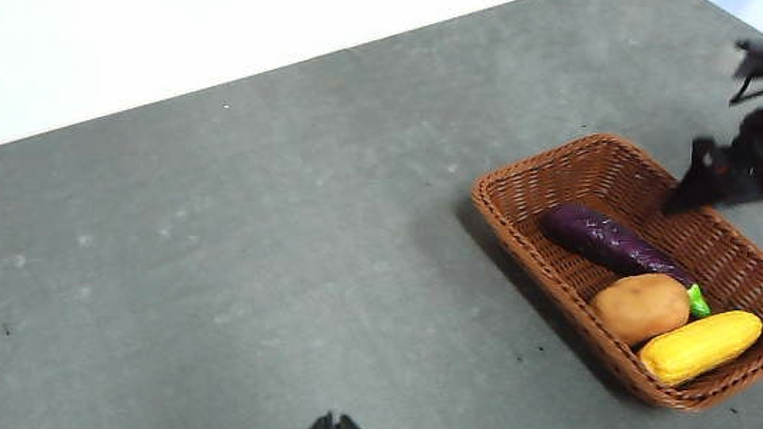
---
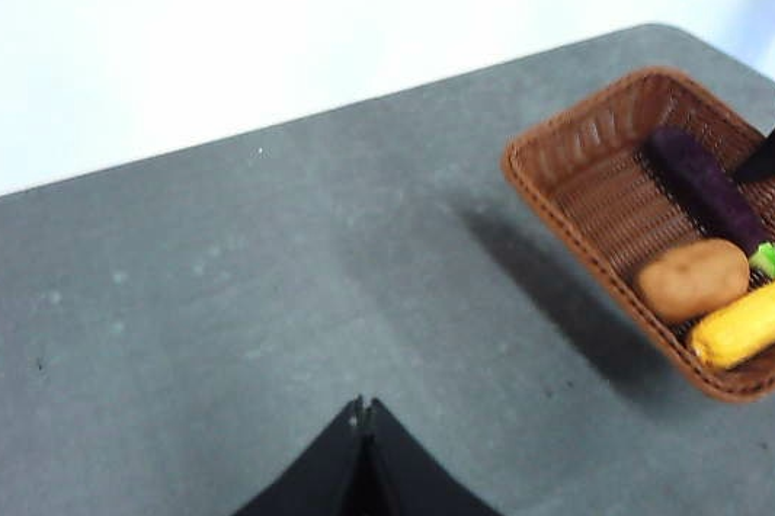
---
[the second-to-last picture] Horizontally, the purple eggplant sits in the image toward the right.
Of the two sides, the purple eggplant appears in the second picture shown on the right.
